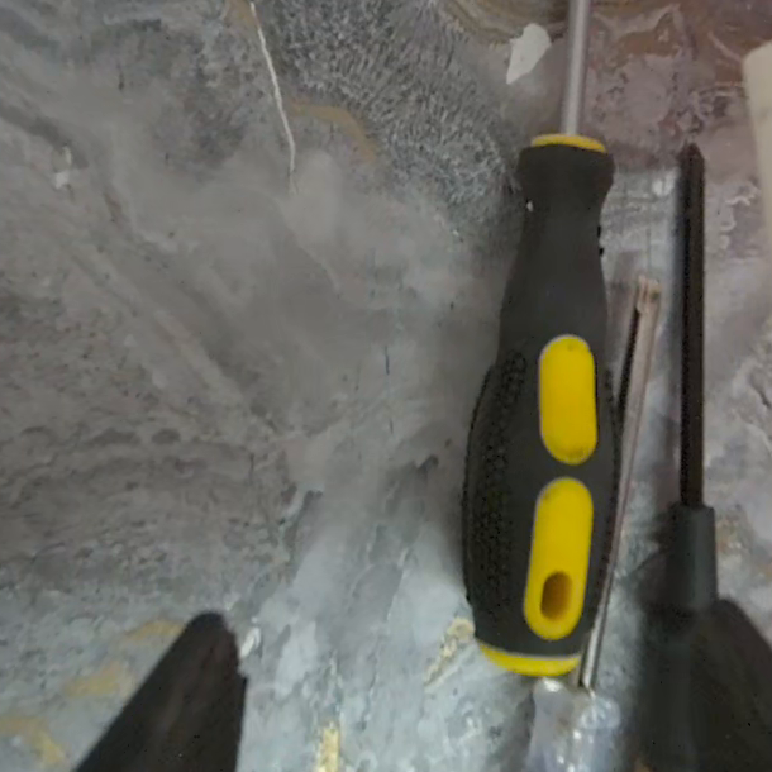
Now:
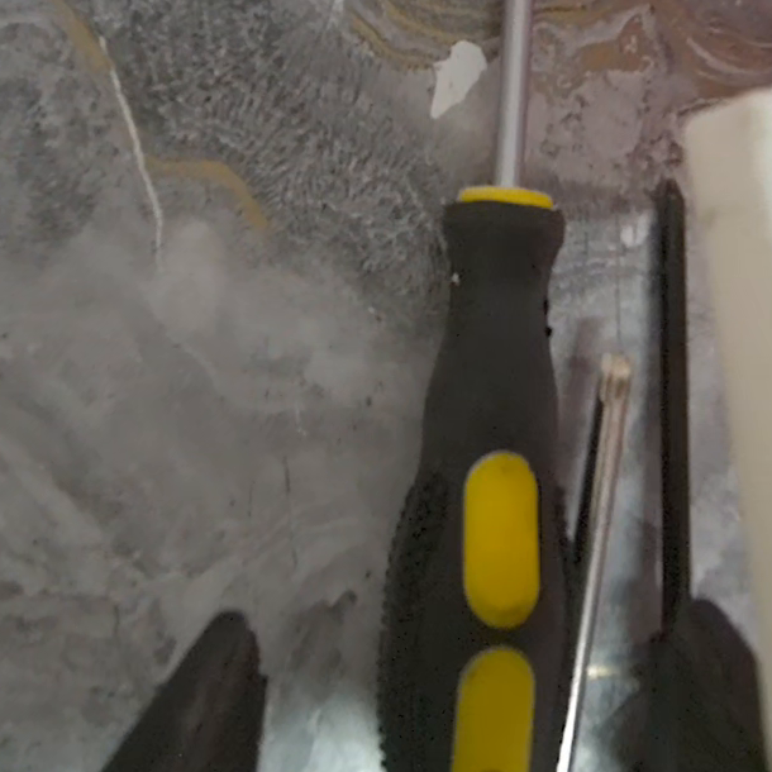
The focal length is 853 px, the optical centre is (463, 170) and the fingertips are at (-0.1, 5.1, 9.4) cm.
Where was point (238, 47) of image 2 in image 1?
[357, 17]
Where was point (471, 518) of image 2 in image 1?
[545, 382]
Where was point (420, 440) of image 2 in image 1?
[495, 335]
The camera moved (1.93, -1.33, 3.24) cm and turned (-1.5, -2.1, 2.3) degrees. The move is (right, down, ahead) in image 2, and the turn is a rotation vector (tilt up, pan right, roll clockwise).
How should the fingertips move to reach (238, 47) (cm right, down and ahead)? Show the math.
In image 1: (357, 17)
Lens distortion: small
Corrected for the turn = (357, 17) rotated by (1.5, 2.1, -2.3) degrees = (382, -2)
Parallax in x = 382 - 238 = 144 px
Pixels from centre = 382 - 463 = -81 px
Depth = (focal length · move right - pixels from centre · move ahead) / parallax = (853 · 1.93 - (-81) · 3.24) / 144 = (1646.29 - (-262.44)) / 144 = 1908.73 / 144 = 13.3 cm
Right of the camera = (x - centre x) · depth / focal length = (238 - 463) · 13.3 / 853 = -3.5 cm
Down from the camera = (y - centre y) · depth / focal length = (47 - 170) · 13.3 / 853 = -1.9 cm
From the fingertips = (right, down, depth) - fingertips = (-3.5, -1.9, 13.3) - (-0.1, 5.1, 9.4) = (-3.4, -7.0, 3.9) cm
Between the fingers? no
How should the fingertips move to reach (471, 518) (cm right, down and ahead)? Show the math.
In image 1: (545, 382)
Lens distortion: small
Corrected for the turn = (545, 382) rotated by (1.5, 2.1, -2.3) degrees = (584, 355)
Parallax in y = 355 - 518 = -163 px
Pixels from centre = 355 - 170 = 185 px
Depth = (focal length · move down - pixels from centre · move ahead) / parallax = (853 · (-1.33) - 185 · 3.24) / (-163) = (-1134.49 - 599.4) / (-163) = -1733.89 / (-163) = 10.6 cm
Right of the camera ≈ 0.1 cm
Down from the camera ≈ 4.0 cm
From the fingertips = (right, down, depth) - fingertips = (0.1, 4.0, 10.6) - (-0.1, 5.1, 9.4) = (0.2, -1.1, 1.2) cm
Between the fingers? no
